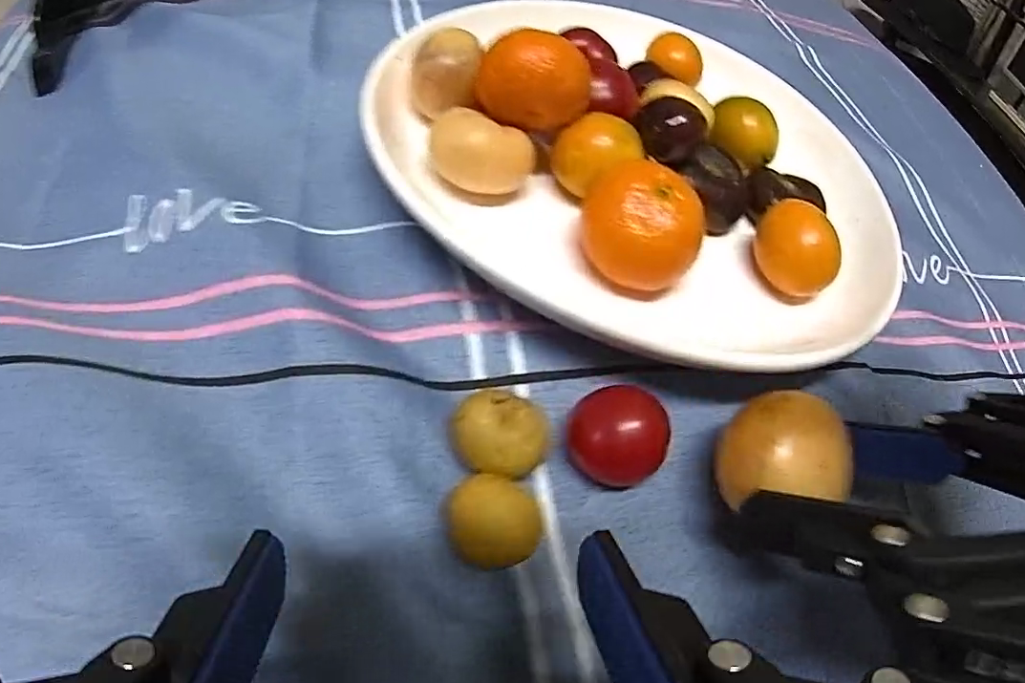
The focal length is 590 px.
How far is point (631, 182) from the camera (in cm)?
18.2
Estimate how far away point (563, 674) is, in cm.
14.8
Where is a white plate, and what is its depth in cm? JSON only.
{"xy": [717, 318], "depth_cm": 20.5}
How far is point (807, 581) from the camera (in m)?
0.16
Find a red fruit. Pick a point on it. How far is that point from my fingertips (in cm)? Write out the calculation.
Where the fingertips would meet: pixel (427, 540), depth ≈ 13.1 cm
Red fruit: pixel (617, 431), depth ≈ 16.3 cm
Forward = object depth − fingertip depth = 16.3 − 13.1 = 3.2 cm
Right of the fingertips ≈ 5.5 cm
Down from the fingertips ≈ -2.2 cm
Straight-line distance = √(forward² + right² + down²) = √(3.2² + 5.5² + (-2.2)²) = 6.7 cm
